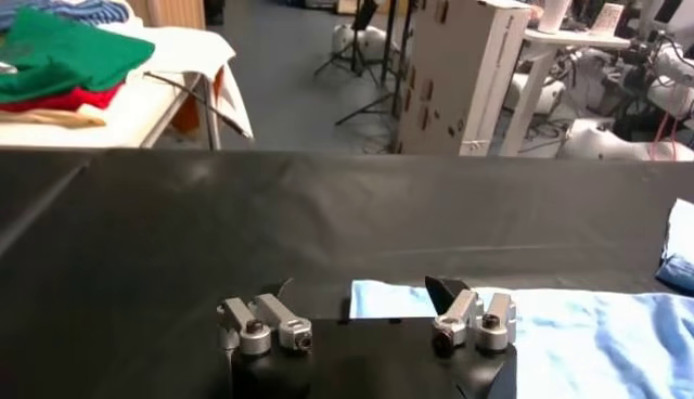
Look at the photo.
For this image, is the camera closer to the point at (336, 174) or not, when compared with the point at (384, 33)?
A. No B. Yes
B
Let me know whether the point at (253, 41) is farther from the camera than 120 in.
A. Yes B. No
A
How much distance lies between the point at (336, 174) and the point at (384, 33), point to point?
A. 207 in B. 131 in
B
From where this photo was taken, how far away is the point at (540, 210)?
A. 6 in B. 3 in C. 9 in D. 15 in
D
Compute the depth of the point at (416, 237) in camera coordinates.
A. 13 in B. 18 in
A
So how far away from us is the point at (480, 261) in this picture?
A. 17 in B. 9 in C. 12 in D. 6 in
C
